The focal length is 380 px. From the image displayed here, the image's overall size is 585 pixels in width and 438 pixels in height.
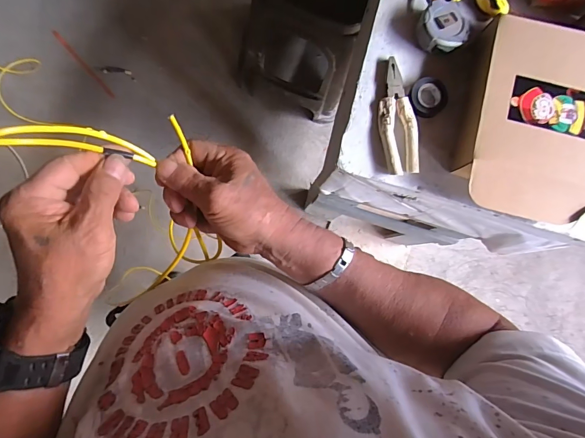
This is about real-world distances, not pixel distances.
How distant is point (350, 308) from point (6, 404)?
247 mm

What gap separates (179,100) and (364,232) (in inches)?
32.61

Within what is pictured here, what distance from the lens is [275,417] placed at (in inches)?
7.98

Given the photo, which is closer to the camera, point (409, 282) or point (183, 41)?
point (409, 282)

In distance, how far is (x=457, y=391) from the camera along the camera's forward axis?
22.0cm

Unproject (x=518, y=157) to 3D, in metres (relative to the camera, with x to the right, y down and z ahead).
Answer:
(0.351, -0.096, 0.585)

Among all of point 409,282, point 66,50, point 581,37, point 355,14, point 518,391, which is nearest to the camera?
point 518,391

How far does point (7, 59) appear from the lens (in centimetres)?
120.7

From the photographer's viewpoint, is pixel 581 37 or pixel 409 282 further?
pixel 581 37

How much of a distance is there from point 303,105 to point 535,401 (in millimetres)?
1182

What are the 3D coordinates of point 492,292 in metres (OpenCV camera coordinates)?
(0.743, 0.275, 1.401)

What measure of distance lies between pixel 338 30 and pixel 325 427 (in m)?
1.013

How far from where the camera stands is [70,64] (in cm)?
124.9

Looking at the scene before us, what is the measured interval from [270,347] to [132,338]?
0.116 m

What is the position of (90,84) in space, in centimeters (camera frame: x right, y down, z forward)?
(-69.1, -46.2, 128.8)

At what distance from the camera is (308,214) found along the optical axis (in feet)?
4.343

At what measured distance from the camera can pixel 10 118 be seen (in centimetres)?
123.7

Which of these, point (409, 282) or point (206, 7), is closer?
point (409, 282)

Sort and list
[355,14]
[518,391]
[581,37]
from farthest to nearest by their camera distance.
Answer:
[355,14]
[581,37]
[518,391]

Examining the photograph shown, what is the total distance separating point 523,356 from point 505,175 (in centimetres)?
40.7

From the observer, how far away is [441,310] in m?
0.309

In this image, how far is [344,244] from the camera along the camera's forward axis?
1.025ft

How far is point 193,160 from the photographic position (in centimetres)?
31.3
